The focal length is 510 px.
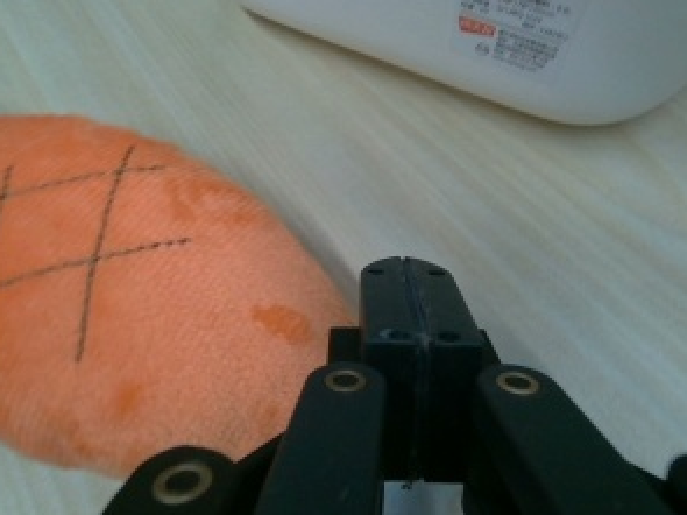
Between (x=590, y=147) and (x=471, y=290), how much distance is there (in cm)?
6.1

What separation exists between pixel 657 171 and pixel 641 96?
27 mm

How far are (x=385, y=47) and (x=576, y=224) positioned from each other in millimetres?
78

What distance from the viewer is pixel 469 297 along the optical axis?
0.14 metres

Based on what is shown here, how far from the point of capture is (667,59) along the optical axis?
123 millimetres

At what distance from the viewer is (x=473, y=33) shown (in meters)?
0.13

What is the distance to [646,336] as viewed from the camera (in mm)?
131

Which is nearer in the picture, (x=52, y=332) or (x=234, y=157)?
(x=52, y=332)

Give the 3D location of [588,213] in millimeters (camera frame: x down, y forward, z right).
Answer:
(-13, 146, 71)

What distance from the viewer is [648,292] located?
13.6 centimetres

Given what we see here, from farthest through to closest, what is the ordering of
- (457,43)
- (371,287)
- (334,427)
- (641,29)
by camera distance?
1. (457,43)
2. (641,29)
3. (371,287)
4. (334,427)

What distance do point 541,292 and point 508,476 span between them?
0.09 meters

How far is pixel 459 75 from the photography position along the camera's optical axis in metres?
0.15

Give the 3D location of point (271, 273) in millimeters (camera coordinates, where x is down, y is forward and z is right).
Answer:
(4, 110, -16)

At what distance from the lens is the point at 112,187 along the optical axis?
0.14 metres

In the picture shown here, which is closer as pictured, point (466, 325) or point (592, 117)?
point (466, 325)

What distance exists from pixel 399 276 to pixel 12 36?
193 millimetres

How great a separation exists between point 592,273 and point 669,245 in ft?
0.08

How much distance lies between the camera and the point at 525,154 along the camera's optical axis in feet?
0.51

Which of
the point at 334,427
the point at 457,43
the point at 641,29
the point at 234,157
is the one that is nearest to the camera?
the point at 334,427

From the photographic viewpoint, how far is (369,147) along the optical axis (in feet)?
0.53

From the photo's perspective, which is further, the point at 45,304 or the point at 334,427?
the point at 45,304

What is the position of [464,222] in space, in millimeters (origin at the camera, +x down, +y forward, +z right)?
(-10, 149, 36)
